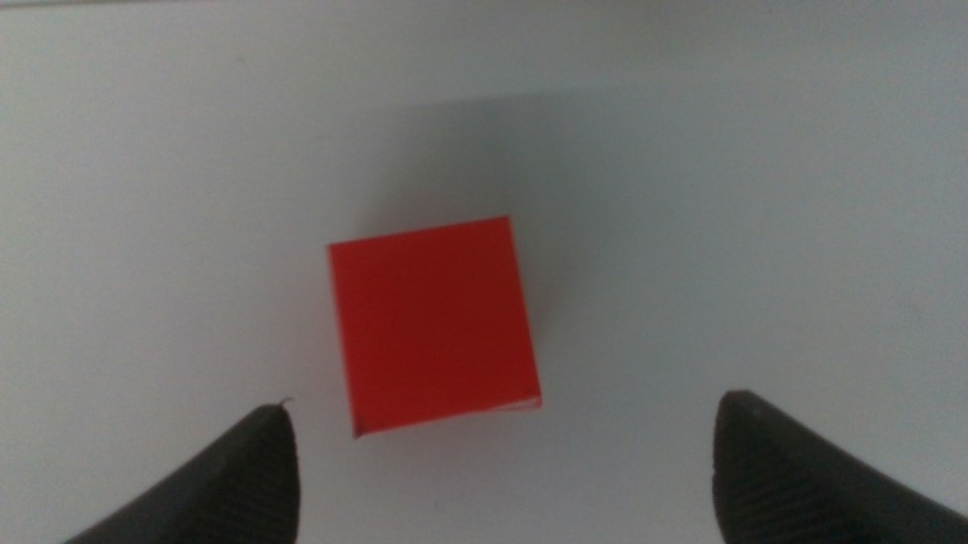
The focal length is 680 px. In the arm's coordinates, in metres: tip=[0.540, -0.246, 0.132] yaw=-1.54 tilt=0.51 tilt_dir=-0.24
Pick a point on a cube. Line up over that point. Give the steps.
Cube: pixel (434, 327)
Spot straight below the gripper: (473, 410)
Gap right in the image ≈ -0.009 m
Gap up in the image ≈ 0.022 m
Image right, in the arm's axes = (cos(yaw), sin(yaw)) = (cos(-1.54), sin(-1.54)) = (0.031, -1.000)
Image up, in the arm's axes = (-sin(yaw), cos(yaw)) = (1.000, 0.031)
Move = gap right · image right + gap up · image up = -0.009 · (0.031, -1.000) + 0.022 · (1.000, 0.031) = (0.022, 0.010) m
Target = tip + move = (0.540, -0.246) + (0.022, 0.010) = (0.562, -0.236) m
Length of the move = √(0.022² + 0.010²) = 0.024 m
Lined up before the move (within 0.02 m)? 0.024 ≥ 0.02, so no
